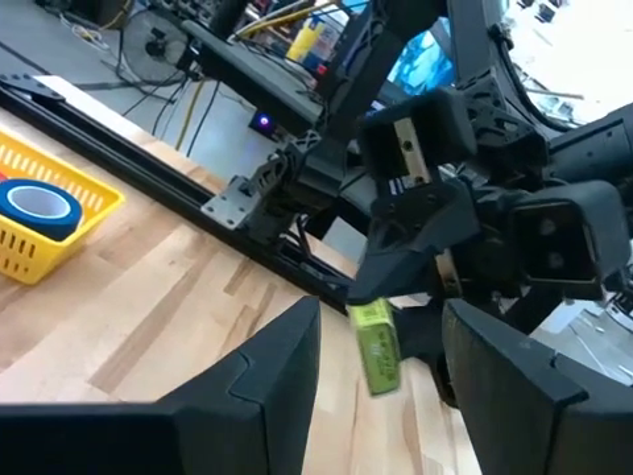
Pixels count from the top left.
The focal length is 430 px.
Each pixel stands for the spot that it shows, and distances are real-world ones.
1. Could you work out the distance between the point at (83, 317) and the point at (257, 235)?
30.9cm.
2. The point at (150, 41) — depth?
331.3cm.
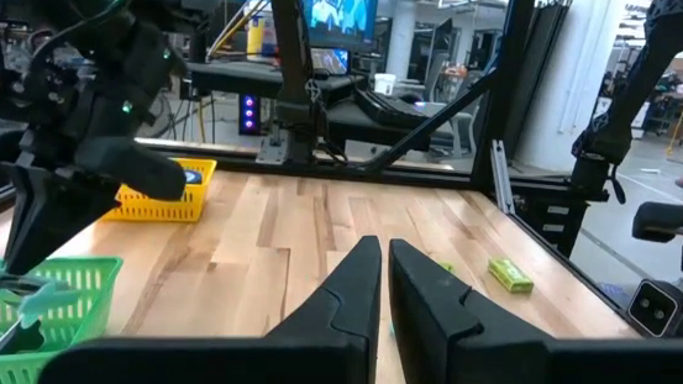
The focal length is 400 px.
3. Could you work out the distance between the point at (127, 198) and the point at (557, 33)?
401.2cm.
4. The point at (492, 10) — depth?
391.8cm.
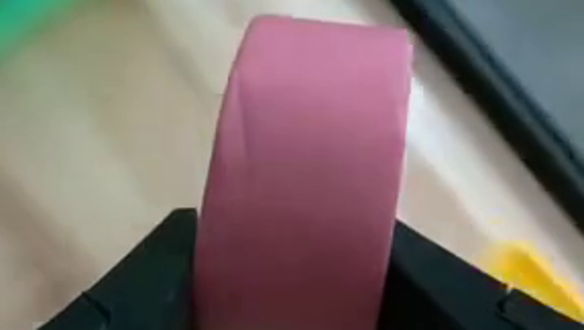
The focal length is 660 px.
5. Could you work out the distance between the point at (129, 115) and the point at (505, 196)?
20.1cm.
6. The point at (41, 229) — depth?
23.9cm.
